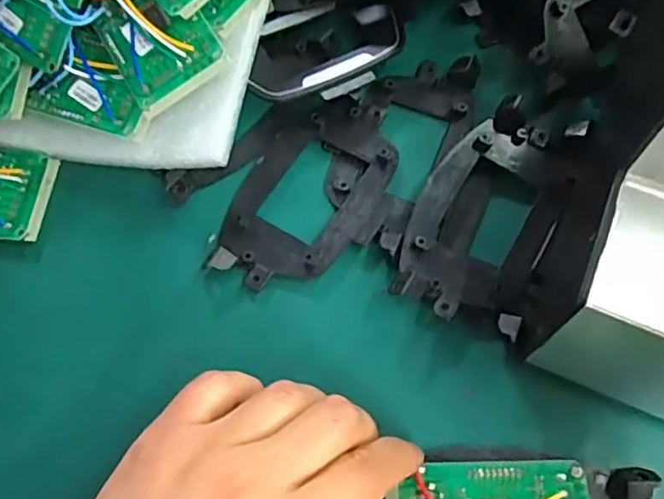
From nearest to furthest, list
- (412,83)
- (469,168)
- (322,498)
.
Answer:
1. (322,498)
2. (469,168)
3. (412,83)

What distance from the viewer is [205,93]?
0.31 m

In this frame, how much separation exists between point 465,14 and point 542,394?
213 mm

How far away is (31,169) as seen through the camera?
32.0cm

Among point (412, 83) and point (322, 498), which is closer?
point (322, 498)

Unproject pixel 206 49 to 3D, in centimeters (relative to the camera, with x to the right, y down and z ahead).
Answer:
(-6.1, -9.7, 30.6)

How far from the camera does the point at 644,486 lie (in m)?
0.25

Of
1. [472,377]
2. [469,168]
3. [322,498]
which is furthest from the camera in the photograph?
[469,168]

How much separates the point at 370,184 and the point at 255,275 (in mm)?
74

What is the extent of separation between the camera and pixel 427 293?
0.922 ft

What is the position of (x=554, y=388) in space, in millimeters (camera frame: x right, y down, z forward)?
(98, 61, 278)

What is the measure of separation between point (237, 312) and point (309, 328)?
3.4cm

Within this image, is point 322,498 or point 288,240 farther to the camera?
point 288,240

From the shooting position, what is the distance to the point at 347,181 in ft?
1.04

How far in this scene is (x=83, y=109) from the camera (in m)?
0.32

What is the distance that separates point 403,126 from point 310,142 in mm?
50

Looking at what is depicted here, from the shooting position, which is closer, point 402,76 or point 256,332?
point 256,332

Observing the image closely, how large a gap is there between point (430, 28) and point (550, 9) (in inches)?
2.51

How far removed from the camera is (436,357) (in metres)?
0.29

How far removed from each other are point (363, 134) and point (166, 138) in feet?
0.33

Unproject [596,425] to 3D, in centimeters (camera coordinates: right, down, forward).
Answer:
(11.3, 7.5, 27.2)

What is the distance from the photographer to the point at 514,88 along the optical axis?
343 mm

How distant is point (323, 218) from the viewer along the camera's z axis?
0.31 m
